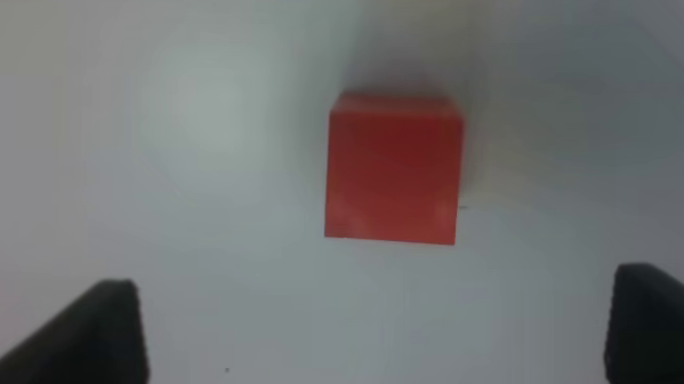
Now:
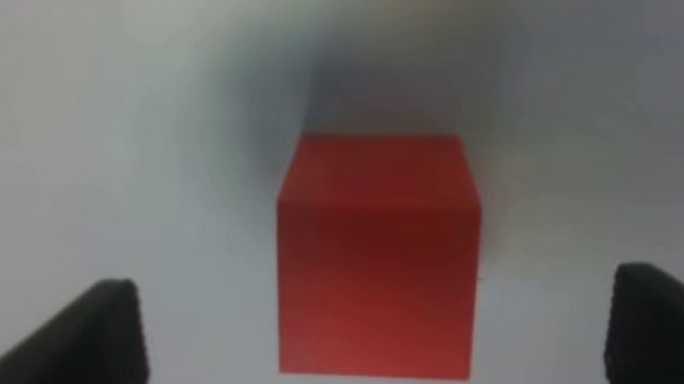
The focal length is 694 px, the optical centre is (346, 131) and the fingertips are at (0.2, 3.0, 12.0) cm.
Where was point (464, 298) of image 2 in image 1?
[451, 185]
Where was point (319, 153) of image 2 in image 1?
[354, 101]
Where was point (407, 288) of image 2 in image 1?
[413, 174]
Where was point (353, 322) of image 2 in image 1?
[377, 198]
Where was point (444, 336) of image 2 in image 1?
[437, 211]
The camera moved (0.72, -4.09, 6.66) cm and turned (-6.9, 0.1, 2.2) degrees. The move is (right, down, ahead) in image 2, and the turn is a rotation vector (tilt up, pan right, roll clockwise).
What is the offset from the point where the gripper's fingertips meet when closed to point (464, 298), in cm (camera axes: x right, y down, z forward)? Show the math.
Match in image 1: (451, 185)
Lens distortion: small
With the camera's turn undone = (451, 185) rotated by (6.9, -0.1, -2.2) degrees = (450, 97)
Shift in y = 97 - 298 = -201 px
Pixels from centre = 97 - 131 = -34 px
Depth = (focal length * move down - pixels from centre * move ahead) / shift = (694 * (-4.09) - (-34) * 6.66) / (-201) = (-2838.46 - (-226.44)) / (-201) = -2612.02 / (-201) = 13.0 cm
Right of the camera = (x - centre x) * depth / focal length = (464 - 346) * 13.0 / 694 = 2.2 cm
Down from the camera = (y - centre y) * depth / focal length = (298 - 131) * 13.0 / 694 = 3.1 cm
Offset = (right, down, depth) - fingertips = (2.2, 3.1, 13.0) - (0.2, 3.0, 12.0) = (2.0, 0.1, 1.0) cm
Would closing now pinch that exact spot? maybe
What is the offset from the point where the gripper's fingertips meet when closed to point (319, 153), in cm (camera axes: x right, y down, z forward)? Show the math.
Match in image 1: (354, 101)
Lens distortion: small
With the camera's turn undone = (354, 101) rotated by (6.9, -0.1, -2.2) degrees = (350, 16)
Shift in y = 16 - 153 = -137 px
Pixels from centre = 16 - 131 = -115 px
Depth = (focal length * move down - pixels from centre * move ahead) / shift = (694 * (-4.09) - (-115) * 6.66) / (-137) = (-2838.46 - (-765.9)) / (-137) = -2072.56 / (-137) = 15.1 cm
Right of the camera = (x - centre x) * depth / focal length = (319 - 346) * 15.1 / 694 = -0.6 cm
Down from the camera = (y - centre y) * depth / focal length = (153 - 131) * 15.1 / 694 = 0.5 cm
Offset = (right, down, depth) - fingertips = (-0.6, 0.5, 15.1) - (0.2, 3.0, 12.0) = (-0.8, -2.5, 3.1) cm
Would closing now pinch that exact spot? no
